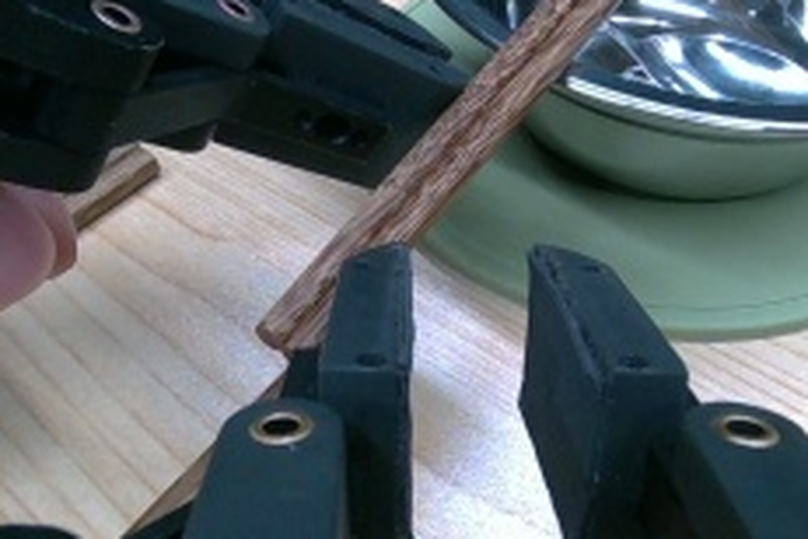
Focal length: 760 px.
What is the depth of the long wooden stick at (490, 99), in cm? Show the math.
Real size ≈ 1.1 cm
Opposite edges: (469, 81), (519, 125)
Size in pixels = sqrt((519 - 469)^2 + (125 - 81)^2) = 67 px
Distance from the camera = focal length * real size / size in pixels = 760 * 1.1 / 67 = 12.5 cm
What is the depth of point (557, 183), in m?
0.189
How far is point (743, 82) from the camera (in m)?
0.197
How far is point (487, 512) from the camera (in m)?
0.141
